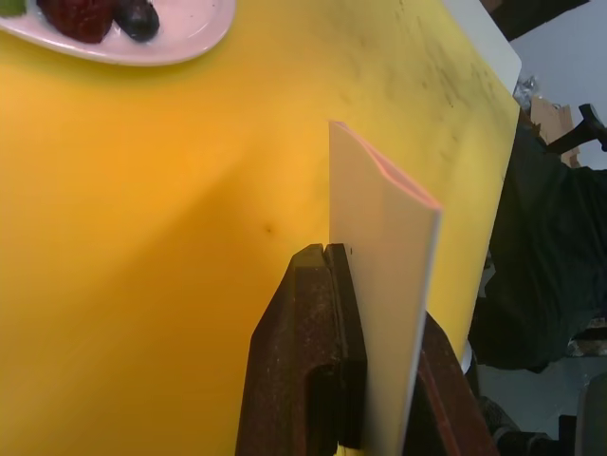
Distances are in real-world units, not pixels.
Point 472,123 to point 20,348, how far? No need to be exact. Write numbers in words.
Thirty-one centimetres.
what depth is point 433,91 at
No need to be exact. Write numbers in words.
Twenty-seven centimetres.
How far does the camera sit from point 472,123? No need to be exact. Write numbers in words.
Twenty-nine centimetres.
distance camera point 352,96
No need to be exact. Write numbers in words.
Twenty centimetres.
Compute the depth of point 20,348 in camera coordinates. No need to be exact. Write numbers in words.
Eight centimetres.
